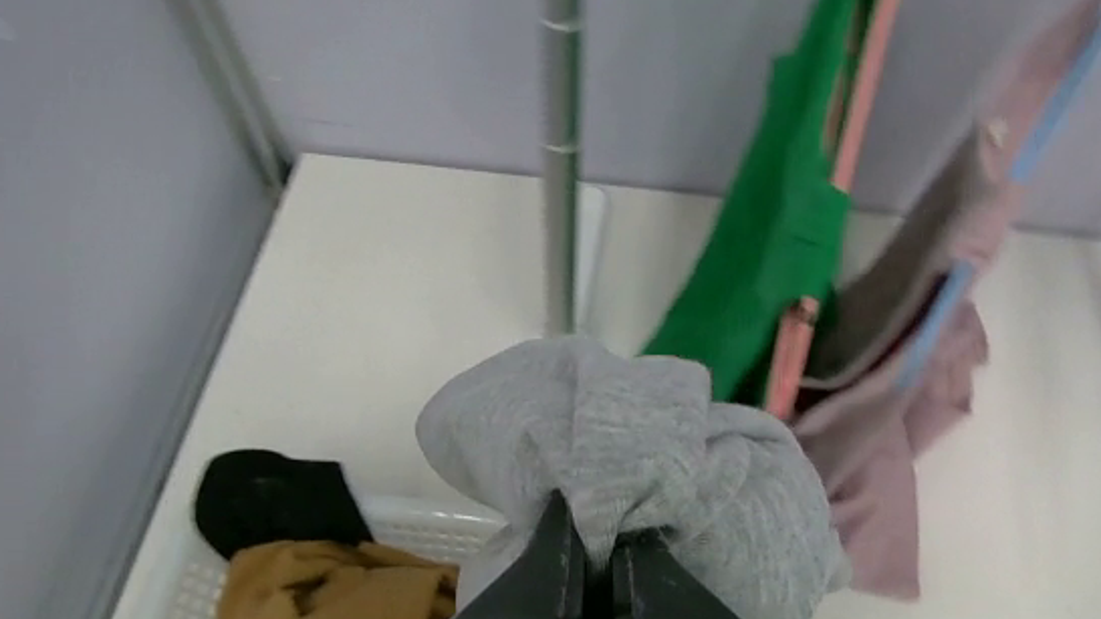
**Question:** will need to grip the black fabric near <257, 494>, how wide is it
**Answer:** 57 mm

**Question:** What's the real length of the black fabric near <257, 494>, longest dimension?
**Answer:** 98 mm

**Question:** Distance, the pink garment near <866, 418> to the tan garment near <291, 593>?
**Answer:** 366 mm

